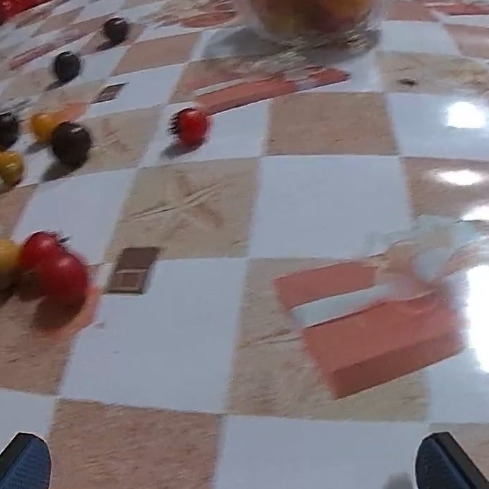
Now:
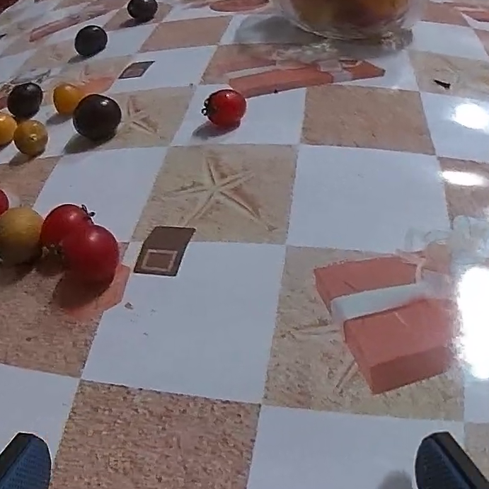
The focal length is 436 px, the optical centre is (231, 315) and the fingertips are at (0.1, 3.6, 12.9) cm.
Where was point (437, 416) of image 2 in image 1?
[399, 418]
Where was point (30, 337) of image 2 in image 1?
[12, 359]
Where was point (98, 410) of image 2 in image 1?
[75, 425]
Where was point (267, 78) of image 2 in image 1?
[234, 92]
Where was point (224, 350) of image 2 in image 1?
[189, 364]
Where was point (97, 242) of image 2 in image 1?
[67, 267]
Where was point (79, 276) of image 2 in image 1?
[54, 300]
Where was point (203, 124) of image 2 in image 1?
[171, 144]
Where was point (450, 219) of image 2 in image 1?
[413, 218]
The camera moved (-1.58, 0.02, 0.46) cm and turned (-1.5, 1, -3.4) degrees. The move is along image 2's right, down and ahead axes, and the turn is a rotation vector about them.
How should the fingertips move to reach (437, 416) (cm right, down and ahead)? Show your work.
In image 1: (399, 418)
Lens distortion: too large to triangulate
Depth by eye ≈ 12.3 cm
Right of the camera ≈ 6.5 cm
Down from the camera ≈ 3.2 cm
Offset = (right, down, depth) - fingertips = (6.5, 3.2, 12.3) - (0.1, 3.6, 12.9) = (6.4, -0.4, -0.6) cm
Would closing now pinch that exact spot? no
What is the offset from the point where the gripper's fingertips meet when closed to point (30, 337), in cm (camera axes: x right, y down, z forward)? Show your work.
In image 1: (12, 359)
Lens distortion: too large to triangulate
Depth by eye ≈ 16.2 cm
Right of the camera ≈ -8.1 cm
Down from the camera ≈ 0.9 cm
Offset = (right, down, depth) - fingertips = (-8.1, 0.9, 16.2) - (0.1, 3.6, 12.9) = (-8.2, -2.7, 3.3) cm
Would closing now pinch that exact spot? no
